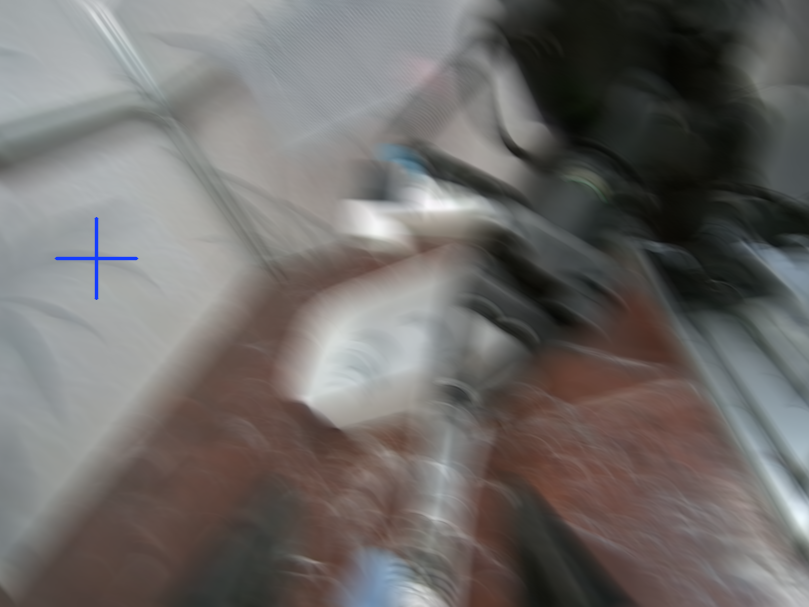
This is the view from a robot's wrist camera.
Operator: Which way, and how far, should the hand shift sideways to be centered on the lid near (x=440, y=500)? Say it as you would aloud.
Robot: Two centimetres right
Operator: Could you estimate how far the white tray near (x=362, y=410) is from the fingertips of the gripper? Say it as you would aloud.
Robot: Twenty-two centimetres
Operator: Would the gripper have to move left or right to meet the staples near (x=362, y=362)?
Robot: Left
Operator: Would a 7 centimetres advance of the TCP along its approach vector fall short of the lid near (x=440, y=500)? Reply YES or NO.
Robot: NO
